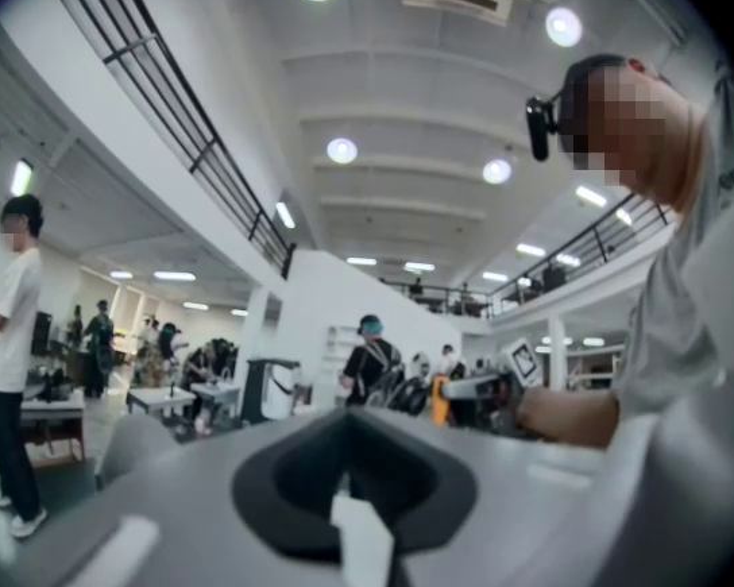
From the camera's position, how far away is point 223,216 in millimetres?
2146

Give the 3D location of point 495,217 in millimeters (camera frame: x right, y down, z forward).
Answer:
(3999, -2363, 5696)

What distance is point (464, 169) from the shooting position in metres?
4.932

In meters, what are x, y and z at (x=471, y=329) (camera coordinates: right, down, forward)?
(3.072, 1.027, 5.624)

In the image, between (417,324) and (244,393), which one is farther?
(417,324)

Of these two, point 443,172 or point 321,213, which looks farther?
point 321,213

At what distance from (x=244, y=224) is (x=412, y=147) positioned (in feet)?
14.316

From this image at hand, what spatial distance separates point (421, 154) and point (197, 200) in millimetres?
5116

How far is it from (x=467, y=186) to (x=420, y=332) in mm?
4548

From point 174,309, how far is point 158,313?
0.590 m

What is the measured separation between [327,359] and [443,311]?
157.95 inches

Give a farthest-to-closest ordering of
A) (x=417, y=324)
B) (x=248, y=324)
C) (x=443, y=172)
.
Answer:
(x=443, y=172) > (x=417, y=324) > (x=248, y=324)

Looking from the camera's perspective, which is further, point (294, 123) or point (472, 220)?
point (472, 220)

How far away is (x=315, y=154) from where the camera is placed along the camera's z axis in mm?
4811

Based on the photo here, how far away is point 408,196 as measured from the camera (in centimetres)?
605.1

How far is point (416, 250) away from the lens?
328.95 inches

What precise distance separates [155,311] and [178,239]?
578.9 centimetres

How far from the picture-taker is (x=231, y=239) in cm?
236.9

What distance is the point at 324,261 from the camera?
4563 mm

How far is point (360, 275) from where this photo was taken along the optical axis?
14.636ft

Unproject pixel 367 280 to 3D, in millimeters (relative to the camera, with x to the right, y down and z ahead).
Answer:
(18, -297, 4437)

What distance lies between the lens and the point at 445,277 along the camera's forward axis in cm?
945.9

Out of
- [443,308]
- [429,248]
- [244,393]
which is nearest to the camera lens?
[244,393]
